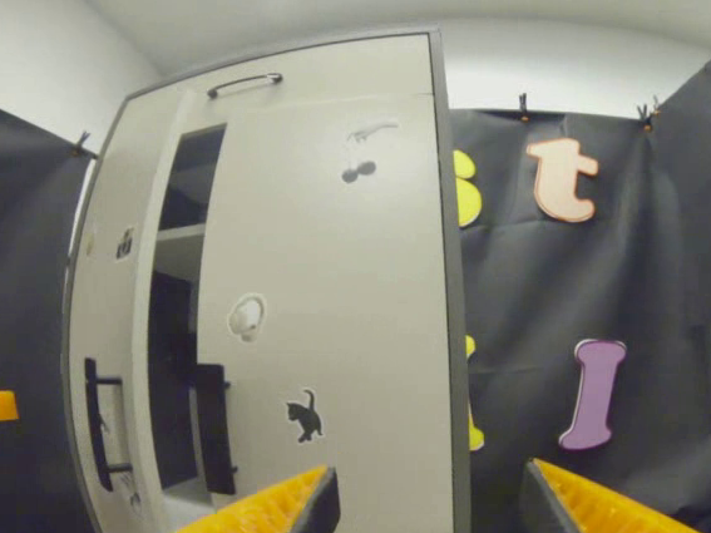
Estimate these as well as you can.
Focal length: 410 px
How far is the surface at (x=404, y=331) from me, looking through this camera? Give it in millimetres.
about 360 millimetres

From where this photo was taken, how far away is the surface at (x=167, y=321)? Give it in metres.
about 0.663 metres

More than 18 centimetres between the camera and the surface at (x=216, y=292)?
yes

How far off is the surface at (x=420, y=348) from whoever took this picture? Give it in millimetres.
about 354 millimetres

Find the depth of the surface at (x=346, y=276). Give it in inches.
about 15.2 inches

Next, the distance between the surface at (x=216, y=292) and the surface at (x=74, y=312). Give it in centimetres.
about 22.7 centimetres

